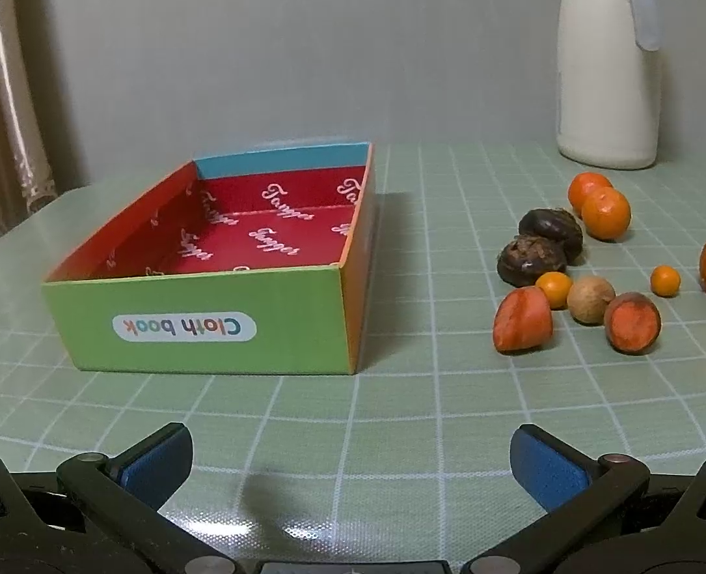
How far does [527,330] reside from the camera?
0.230 meters

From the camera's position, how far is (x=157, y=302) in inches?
8.80

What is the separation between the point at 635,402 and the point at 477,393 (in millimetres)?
77

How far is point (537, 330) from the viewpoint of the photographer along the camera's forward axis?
22.9cm

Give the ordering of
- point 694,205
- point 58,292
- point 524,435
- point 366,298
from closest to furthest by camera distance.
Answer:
point 524,435 → point 58,292 → point 366,298 → point 694,205

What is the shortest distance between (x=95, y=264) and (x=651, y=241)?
412 millimetres

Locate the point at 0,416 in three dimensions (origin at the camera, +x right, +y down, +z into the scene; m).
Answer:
(-0.204, 0.072, 0.220)

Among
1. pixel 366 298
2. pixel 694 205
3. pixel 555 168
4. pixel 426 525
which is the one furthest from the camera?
pixel 555 168

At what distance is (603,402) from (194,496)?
7.20 inches

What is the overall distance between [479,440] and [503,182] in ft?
1.168

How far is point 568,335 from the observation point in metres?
0.249

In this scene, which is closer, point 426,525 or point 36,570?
point 36,570

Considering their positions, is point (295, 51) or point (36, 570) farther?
point (295, 51)

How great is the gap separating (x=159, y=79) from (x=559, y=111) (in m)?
0.572

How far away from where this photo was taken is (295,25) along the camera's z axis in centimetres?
60.3

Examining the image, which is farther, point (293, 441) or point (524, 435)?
point (293, 441)

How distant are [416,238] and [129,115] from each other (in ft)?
1.858

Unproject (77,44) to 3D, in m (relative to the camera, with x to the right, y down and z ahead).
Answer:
(-0.452, -0.406, 0.638)

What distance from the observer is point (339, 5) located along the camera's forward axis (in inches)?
22.97

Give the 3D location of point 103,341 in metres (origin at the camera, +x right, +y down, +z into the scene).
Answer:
(-0.137, 0.028, 0.242)

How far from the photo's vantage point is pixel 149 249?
36.1 cm

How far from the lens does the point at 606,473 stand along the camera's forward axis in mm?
84

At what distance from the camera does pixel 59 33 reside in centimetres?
62.8
